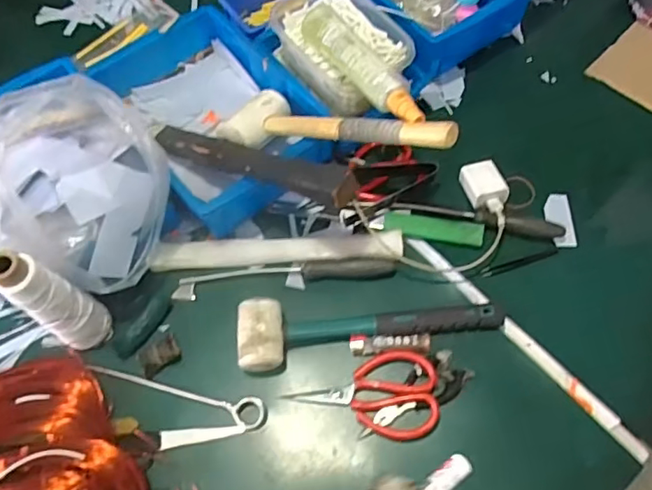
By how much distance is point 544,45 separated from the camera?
0.77 metres

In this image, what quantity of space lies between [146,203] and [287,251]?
0.543ft

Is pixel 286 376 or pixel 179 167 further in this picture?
pixel 179 167

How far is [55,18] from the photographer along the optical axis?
0.86m

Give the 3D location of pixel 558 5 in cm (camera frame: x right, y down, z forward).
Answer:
(34.1, -35.2, 79.9)

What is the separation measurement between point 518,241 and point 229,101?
0.42 meters

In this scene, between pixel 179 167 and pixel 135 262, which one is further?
pixel 179 167

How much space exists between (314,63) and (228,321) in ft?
1.04

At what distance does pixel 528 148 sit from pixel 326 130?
0.943 feet

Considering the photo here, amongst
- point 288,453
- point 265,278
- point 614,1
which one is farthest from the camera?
point 614,1

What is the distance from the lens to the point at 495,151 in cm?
71.3

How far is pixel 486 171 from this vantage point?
65.2cm

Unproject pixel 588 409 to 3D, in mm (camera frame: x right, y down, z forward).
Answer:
(269, 168, 556)

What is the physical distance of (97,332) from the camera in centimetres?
60.8

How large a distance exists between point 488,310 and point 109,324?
16.50 inches

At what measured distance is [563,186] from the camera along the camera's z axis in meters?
0.69

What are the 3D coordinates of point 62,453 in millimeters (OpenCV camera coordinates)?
(-261, 206, 549)

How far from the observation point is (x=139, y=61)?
0.72 meters

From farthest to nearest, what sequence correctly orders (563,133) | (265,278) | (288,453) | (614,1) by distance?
(614,1)
(563,133)
(265,278)
(288,453)

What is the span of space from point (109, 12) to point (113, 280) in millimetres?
488

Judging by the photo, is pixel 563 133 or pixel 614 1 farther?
pixel 614 1

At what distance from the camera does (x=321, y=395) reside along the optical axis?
583 millimetres

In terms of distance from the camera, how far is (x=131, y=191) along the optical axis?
570 mm
